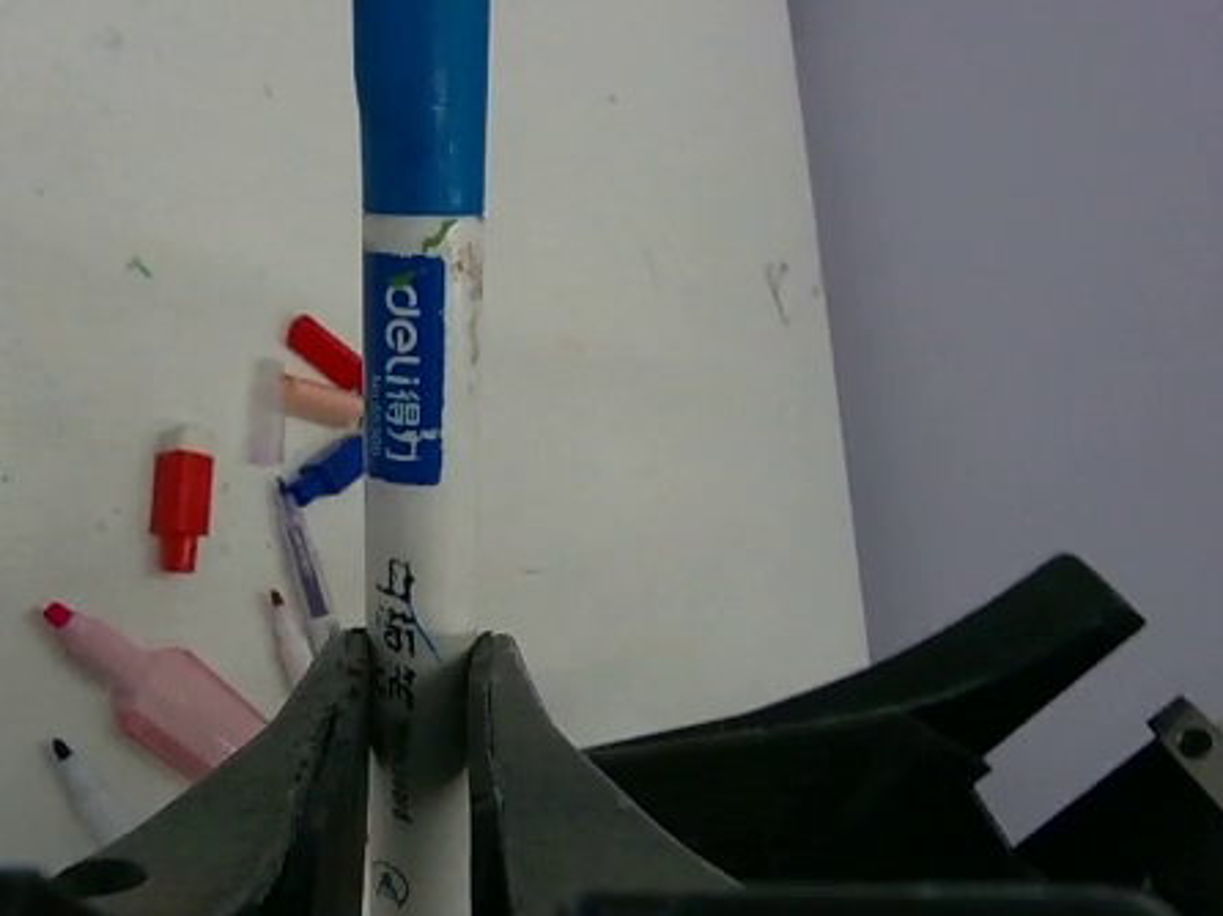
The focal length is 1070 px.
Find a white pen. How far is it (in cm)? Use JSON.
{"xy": [420, 434], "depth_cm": 12.9}
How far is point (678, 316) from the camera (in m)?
0.586
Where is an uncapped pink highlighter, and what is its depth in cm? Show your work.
Pixel: (154, 684)
Opposite edges: (112, 711), (169, 648)
Apparent size = sqrt((169 - 112)^2 + (711 - 648)^2) = 85 px
Actual size ≈ 2.2 cm
Depth = focal length * actual size / apparent size = 1070 * 2.2 / 85 = 27.7 cm
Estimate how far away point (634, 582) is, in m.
0.510
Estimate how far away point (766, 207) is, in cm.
71.2
